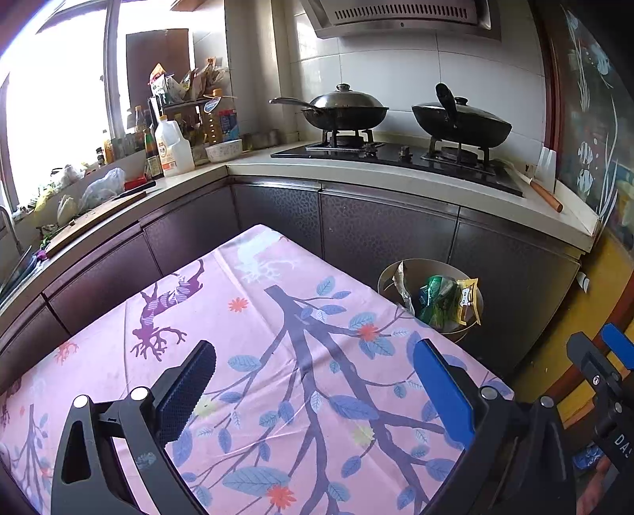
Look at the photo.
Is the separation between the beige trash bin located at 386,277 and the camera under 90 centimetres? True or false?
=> True
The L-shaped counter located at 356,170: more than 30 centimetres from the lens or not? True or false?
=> True
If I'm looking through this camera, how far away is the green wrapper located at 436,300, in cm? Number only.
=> 37.9
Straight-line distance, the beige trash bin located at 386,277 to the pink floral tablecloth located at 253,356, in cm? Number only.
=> 30.5
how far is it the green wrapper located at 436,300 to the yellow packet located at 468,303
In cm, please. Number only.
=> 5.9
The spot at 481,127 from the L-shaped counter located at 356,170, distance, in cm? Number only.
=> 36.4
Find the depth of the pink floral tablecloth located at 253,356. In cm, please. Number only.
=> 29.8
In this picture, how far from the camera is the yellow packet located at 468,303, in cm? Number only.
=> 35.0
